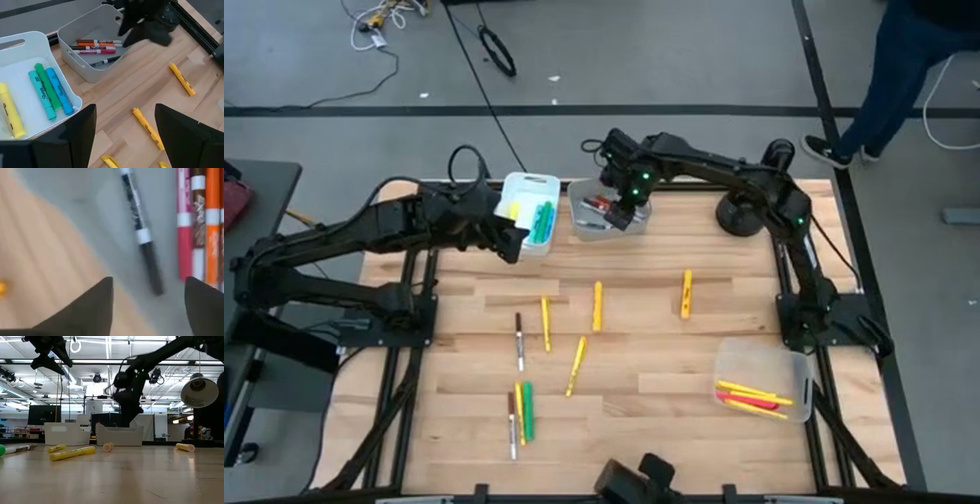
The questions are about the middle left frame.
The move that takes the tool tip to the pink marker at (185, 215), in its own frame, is 34 mm to the right, 21 mm up and 74 mm forward.
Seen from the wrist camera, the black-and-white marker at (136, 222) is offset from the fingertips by 5 mm to the left.
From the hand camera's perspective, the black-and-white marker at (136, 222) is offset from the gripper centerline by 13 mm up.
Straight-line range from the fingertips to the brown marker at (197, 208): 90 mm.
